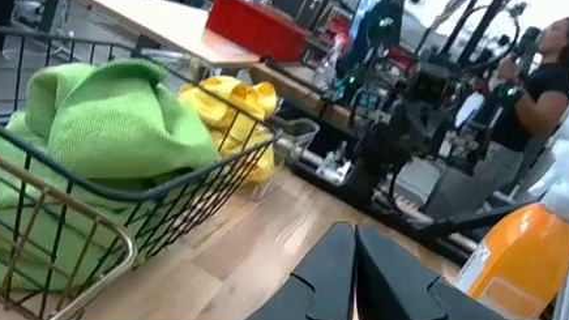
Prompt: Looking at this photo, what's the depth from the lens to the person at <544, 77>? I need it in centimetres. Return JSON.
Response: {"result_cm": 185.1}

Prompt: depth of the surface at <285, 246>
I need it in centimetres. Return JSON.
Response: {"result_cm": 50.6}

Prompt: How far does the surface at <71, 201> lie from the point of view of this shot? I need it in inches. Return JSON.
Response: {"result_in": 8.5}

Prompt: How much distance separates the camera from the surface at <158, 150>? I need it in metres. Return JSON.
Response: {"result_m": 0.290}

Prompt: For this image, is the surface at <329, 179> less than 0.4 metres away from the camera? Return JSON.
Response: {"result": false}

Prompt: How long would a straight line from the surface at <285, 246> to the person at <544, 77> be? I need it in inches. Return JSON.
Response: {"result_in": 73.3}

